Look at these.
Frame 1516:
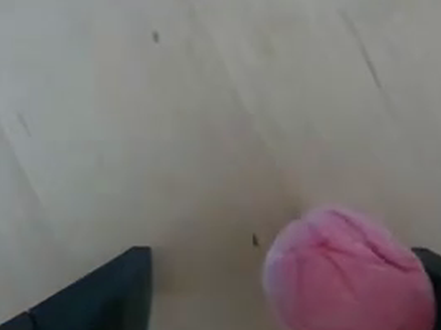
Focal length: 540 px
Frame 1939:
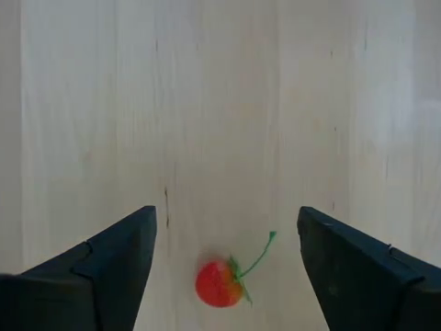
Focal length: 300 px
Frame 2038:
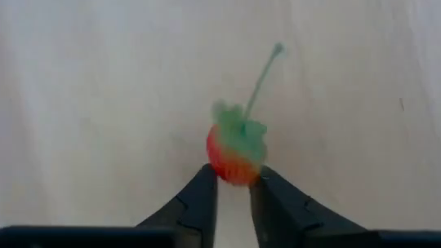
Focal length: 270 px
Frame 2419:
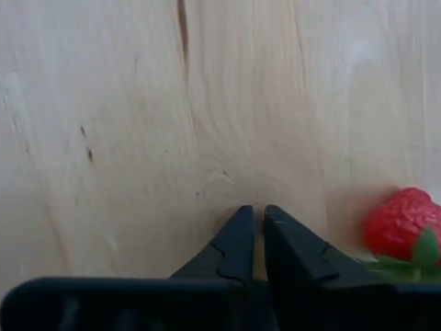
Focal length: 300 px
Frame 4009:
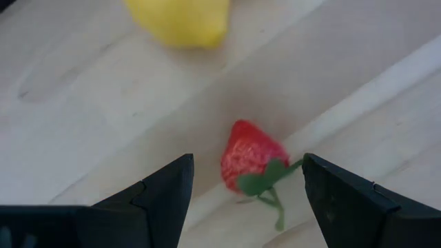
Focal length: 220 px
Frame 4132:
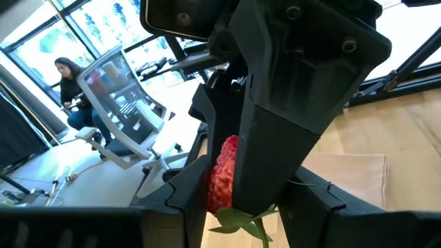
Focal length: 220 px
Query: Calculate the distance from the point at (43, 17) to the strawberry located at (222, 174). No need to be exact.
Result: 190 inches
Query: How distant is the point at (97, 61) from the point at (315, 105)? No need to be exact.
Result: 60 inches
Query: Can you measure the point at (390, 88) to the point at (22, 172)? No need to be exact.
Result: 197 inches
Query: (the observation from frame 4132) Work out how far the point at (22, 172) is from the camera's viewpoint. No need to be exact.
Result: 146 inches
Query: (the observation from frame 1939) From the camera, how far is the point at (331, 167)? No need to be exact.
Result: 8 inches
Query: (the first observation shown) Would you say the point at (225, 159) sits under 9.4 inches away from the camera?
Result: Yes
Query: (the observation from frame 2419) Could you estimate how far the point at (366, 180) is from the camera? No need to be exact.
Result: 5 inches
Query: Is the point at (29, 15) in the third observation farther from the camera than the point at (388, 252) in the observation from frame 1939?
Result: Yes
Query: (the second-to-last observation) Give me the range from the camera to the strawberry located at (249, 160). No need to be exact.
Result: 4 inches
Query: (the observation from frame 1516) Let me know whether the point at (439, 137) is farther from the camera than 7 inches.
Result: No
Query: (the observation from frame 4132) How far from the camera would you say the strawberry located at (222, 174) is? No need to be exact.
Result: 4 inches
